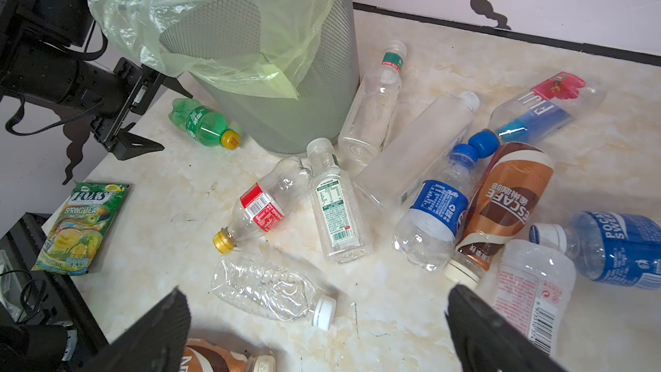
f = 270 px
Which way should I jog the tool to line it up with the blue-labelled bottle at pixel (565, 98), left or right?
right
is the blue label at pixel (440, 201) on the gripper's right side
yes
Would the hand remain short of the blue-labelled bottle at pixel (565, 98) following a 18 in forward move along its axis?
no
Would a 9.7 in advance of the TCP along its approach vector fall short of the blue label at pixel (440, 201)?
no
